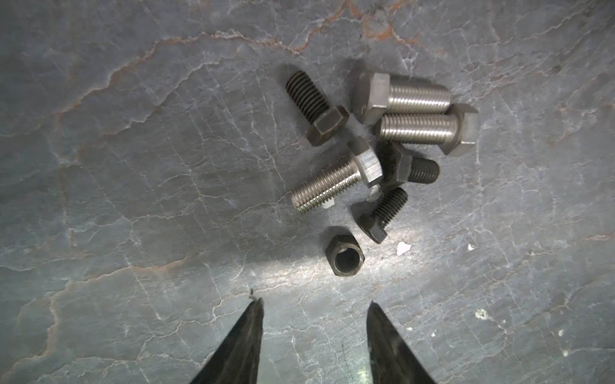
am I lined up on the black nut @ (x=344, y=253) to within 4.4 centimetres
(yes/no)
Yes

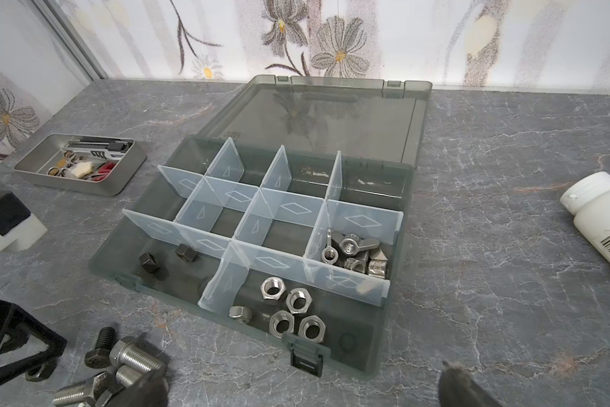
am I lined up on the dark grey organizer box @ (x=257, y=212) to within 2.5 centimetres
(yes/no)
No

